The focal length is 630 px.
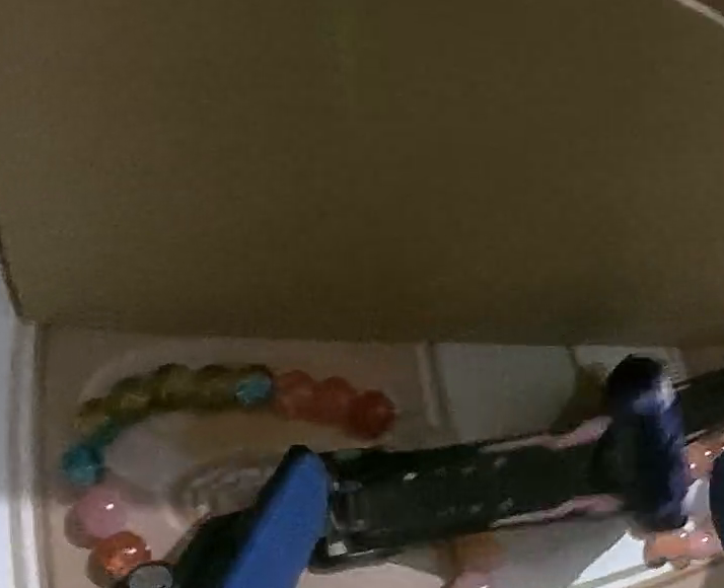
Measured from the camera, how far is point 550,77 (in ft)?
0.235

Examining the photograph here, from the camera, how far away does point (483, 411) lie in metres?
0.156

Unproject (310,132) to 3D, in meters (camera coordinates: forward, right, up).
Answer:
(0.080, -0.007, 0.021)

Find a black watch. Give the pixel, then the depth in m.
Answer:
(471, 492), 0.127 m

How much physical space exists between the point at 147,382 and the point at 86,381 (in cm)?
1.4

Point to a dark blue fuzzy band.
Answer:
[648,441]

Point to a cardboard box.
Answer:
[359,76]

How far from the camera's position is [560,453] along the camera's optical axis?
132 mm

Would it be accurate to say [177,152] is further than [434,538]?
No

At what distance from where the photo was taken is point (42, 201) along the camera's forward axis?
0.286ft

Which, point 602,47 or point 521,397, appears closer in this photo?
point 602,47

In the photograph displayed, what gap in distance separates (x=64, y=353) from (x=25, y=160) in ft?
0.196

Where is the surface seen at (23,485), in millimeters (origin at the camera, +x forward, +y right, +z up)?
(110, -71, -37)

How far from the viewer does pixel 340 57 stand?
2.66 inches

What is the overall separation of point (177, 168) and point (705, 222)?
0.320ft

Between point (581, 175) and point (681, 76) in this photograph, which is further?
point (581, 175)

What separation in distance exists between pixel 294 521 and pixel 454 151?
64mm

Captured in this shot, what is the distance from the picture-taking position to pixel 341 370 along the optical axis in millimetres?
148

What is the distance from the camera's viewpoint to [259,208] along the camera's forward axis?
0.317ft

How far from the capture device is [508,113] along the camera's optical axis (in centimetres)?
7.8
